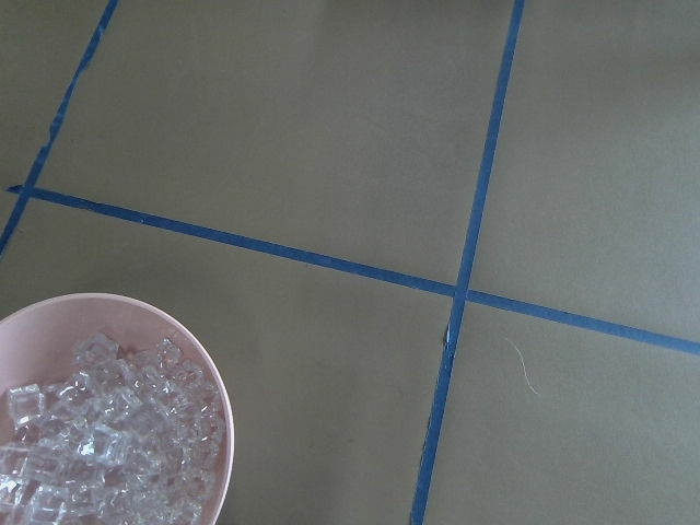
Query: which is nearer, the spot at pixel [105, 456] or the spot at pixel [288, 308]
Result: The spot at pixel [105, 456] sits closer.
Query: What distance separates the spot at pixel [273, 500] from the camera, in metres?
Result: 0.391 metres, roughly.
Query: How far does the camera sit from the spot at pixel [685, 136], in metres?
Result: Somewhere near 0.470 metres.
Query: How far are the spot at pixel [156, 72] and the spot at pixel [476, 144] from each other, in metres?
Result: Around 0.315 metres, point to point.
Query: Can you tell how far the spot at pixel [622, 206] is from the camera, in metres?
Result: Looks like 0.452 metres.
